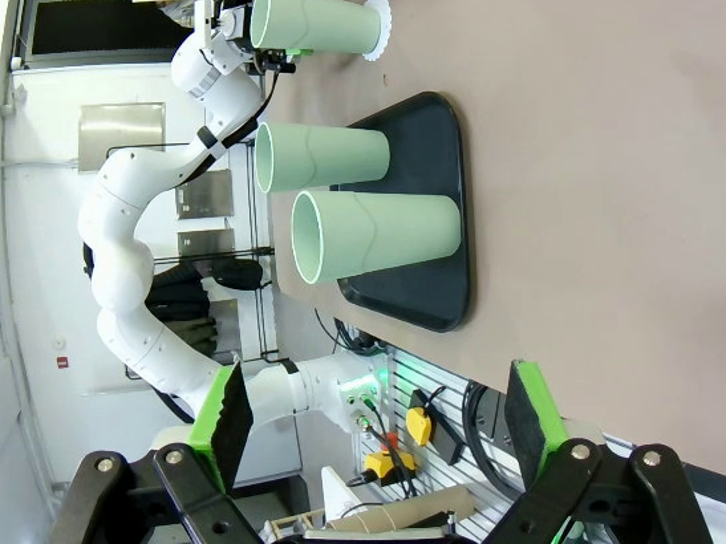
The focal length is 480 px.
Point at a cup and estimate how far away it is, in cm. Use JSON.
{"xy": [345, 232], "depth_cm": 41.6}
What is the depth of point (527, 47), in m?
0.38
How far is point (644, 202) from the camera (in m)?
0.29
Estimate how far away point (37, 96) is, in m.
3.35
